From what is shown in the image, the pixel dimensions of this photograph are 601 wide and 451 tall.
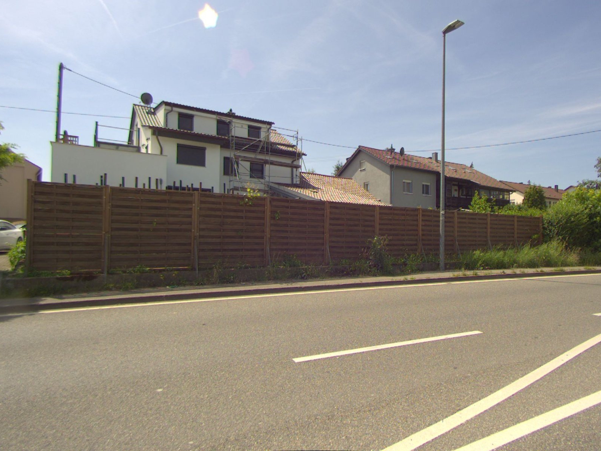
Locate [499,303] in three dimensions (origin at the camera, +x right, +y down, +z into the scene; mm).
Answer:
(3974, 1486, 7185)

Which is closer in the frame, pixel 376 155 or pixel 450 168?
pixel 376 155

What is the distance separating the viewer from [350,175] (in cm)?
4082

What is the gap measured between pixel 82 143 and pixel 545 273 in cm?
2010

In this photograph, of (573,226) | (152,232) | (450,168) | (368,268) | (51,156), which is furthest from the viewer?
(450,168)

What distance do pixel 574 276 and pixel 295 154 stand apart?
1937 cm

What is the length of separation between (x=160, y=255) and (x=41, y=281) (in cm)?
224

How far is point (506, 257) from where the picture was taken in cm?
1363

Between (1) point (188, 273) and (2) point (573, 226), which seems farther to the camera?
(2) point (573, 226)

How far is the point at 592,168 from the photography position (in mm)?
21842

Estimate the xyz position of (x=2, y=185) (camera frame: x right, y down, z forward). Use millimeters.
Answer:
(-34550, -4405, 44913)

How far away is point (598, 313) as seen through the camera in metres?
6.43

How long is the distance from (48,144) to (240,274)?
13.5m

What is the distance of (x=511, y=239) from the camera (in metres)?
15.2

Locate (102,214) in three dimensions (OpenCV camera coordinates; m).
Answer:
(-4.25, -0.23, 8.21)

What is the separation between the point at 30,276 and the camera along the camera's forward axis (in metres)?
7.41

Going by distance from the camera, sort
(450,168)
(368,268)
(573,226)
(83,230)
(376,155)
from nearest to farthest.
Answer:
(83,230) → (368,268) → (573,226) → (376,155) → (450,168)

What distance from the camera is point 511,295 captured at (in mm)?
8002

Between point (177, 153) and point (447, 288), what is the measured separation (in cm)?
1866

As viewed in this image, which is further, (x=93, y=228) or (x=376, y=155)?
(x=376, y=155)

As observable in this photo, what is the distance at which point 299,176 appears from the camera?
27.2 m

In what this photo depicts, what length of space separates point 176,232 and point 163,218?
438mm

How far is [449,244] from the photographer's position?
13442 mm
